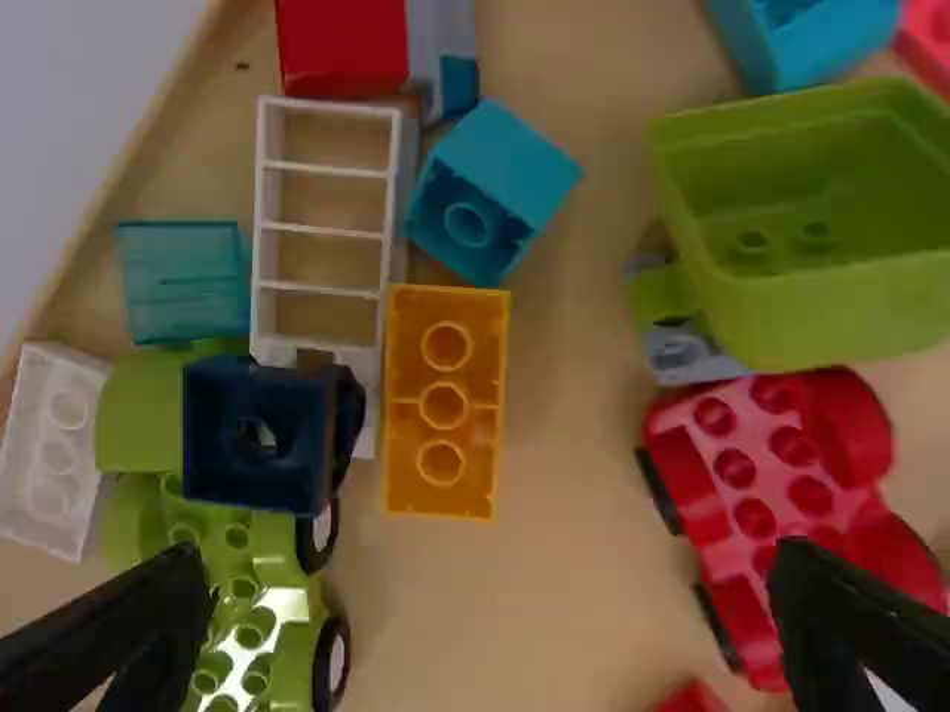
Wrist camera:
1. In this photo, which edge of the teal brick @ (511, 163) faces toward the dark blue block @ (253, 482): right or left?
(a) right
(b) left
b
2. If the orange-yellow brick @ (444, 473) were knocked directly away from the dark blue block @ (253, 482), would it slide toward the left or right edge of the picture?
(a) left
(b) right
b
